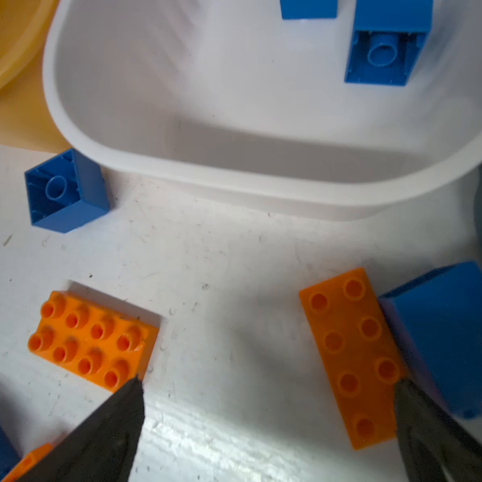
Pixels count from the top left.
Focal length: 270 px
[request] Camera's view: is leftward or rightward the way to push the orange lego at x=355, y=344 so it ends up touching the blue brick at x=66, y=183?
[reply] leftward
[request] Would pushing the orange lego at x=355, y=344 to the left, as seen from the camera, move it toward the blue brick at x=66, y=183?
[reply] yes
